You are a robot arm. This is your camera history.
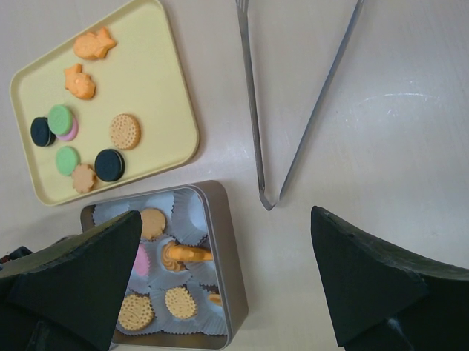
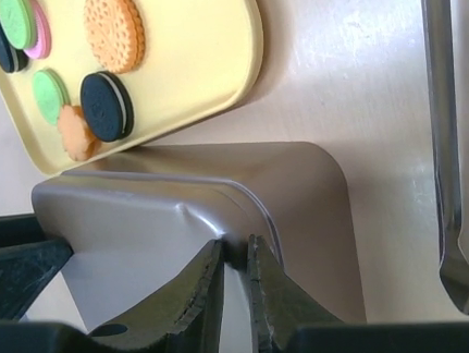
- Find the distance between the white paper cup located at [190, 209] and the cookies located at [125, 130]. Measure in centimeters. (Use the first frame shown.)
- 14.3 cm
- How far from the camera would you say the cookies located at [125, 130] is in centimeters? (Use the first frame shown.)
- 39.1 cm
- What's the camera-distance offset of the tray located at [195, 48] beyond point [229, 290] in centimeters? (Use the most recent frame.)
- 6.8 cm
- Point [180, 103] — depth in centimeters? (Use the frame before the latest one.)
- 37.1 cm
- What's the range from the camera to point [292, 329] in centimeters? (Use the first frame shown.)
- 33.9 cm
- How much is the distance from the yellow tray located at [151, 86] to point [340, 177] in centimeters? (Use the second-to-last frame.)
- 26.2 cm
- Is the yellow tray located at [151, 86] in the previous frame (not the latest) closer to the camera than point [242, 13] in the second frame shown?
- no
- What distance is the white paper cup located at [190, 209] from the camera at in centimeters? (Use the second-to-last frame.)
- 35.3 cm
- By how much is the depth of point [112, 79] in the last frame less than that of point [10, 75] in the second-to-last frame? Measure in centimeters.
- 21.2 cm
